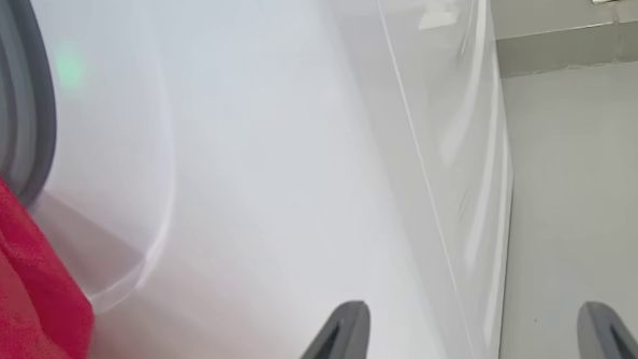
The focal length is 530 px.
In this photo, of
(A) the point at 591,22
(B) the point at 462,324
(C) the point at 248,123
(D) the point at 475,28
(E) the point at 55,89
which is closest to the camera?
(C) the point at 248,123

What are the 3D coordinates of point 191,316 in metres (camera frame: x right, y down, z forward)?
(-0.071, 0.080, 0.323)

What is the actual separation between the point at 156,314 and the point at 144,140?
0.12 meters

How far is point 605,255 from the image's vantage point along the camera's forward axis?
497mm

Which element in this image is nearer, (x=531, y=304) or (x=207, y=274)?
(x=207, y=274)

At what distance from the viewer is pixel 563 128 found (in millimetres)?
705

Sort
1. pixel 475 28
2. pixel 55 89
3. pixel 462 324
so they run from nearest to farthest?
1. pixel 55 89
2. pixel 462 324
3. pixel 475 28

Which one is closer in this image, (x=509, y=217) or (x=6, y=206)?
(x=6, y=206)

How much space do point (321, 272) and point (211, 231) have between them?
0.06 meters

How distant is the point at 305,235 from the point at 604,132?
0.57 meters

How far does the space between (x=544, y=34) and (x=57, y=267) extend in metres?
0.75

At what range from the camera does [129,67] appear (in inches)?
9.66

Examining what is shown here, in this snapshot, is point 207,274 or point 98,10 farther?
point 207,274

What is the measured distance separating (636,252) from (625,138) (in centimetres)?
21.5

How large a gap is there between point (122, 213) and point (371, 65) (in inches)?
6.34

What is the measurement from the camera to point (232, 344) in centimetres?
32.9

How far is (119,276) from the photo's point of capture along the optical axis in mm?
336

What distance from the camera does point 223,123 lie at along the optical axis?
229 mm

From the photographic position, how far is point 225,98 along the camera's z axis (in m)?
0.22

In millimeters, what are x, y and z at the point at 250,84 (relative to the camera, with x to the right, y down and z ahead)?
(-24, -34, 213)

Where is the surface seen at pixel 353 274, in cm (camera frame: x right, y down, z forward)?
(1.6, 4.7, 26.0)

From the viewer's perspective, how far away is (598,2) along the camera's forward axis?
32.46 inches

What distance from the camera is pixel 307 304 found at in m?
0.29
